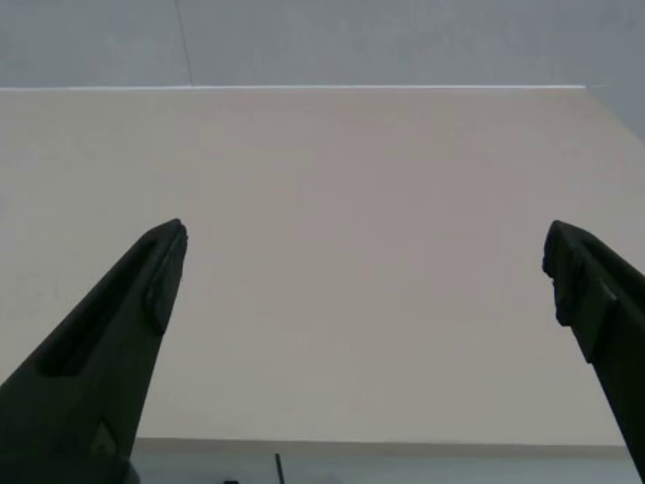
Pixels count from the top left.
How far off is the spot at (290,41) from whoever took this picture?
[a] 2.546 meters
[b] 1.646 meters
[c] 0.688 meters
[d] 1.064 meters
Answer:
c
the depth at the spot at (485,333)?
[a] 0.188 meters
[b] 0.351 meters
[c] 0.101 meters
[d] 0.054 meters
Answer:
b
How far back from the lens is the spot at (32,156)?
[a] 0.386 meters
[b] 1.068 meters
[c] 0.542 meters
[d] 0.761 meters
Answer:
c
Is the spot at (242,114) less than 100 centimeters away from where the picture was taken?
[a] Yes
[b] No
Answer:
a
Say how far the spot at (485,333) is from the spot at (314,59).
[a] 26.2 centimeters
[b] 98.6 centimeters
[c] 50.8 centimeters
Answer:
c
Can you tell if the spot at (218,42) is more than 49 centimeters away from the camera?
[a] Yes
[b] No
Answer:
a
